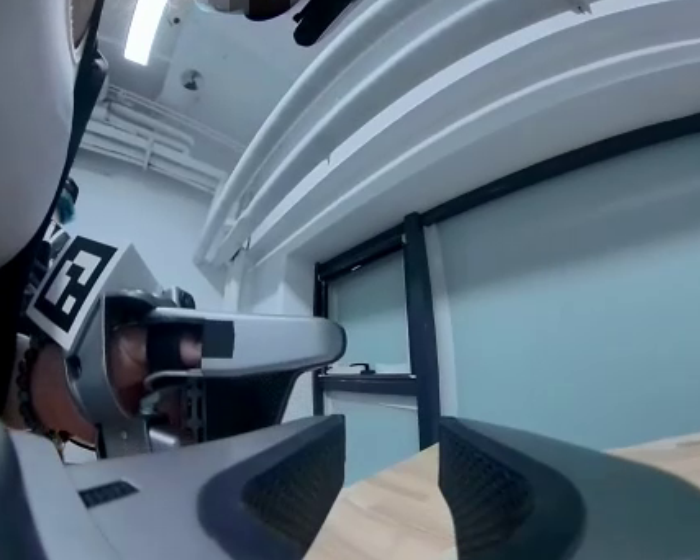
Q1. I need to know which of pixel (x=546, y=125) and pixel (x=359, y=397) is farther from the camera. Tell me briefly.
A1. Of pixel (x=546, y=125) and pixel (x=359, y=397), the camera is farther from pixel (x=359, y=397).

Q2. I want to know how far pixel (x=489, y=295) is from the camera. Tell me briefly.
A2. In camera coordinates, pixel (x=489, y=295) has a depth of 94.7 cm.

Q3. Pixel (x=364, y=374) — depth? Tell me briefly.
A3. The camera is separated from pixel (x=364, y=374) by 134.7 cm.

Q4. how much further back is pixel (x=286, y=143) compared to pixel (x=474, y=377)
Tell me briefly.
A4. From the viewpoint, pixel (x=286, y=143) is farther than pixel (x=474, y=377) by approximately 129.6 cm.

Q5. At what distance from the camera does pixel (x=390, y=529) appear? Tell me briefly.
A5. The distance between the lens and pixel (x=390, y=529) is 27.4 cm.

